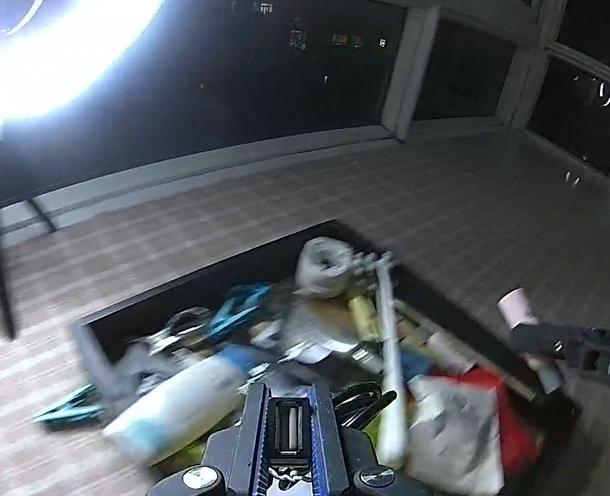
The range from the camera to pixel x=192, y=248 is 47 centimeters.
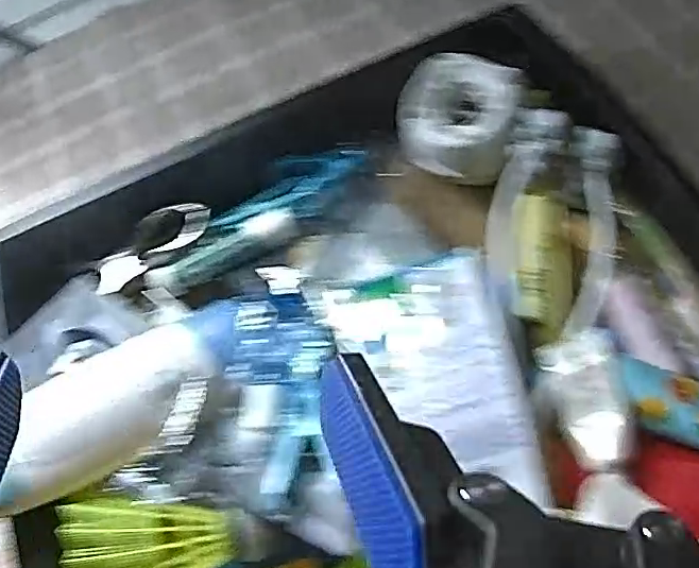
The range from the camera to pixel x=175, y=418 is 23 centimeters.
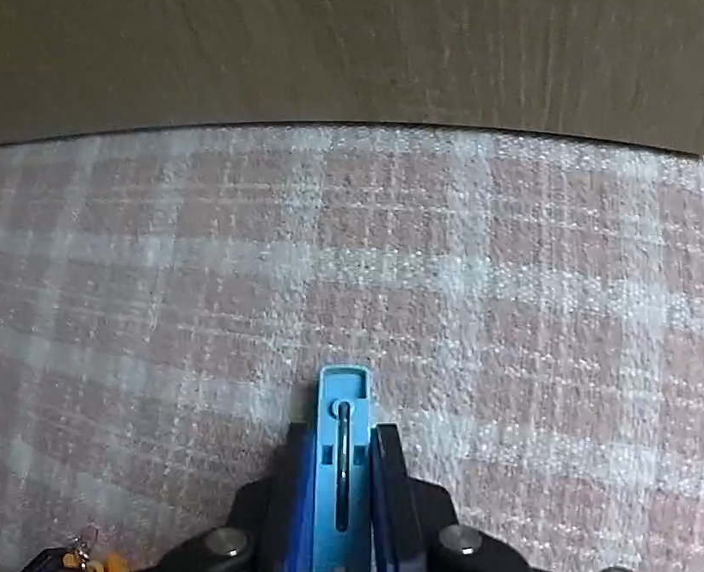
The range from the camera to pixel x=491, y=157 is 14 centimeters.
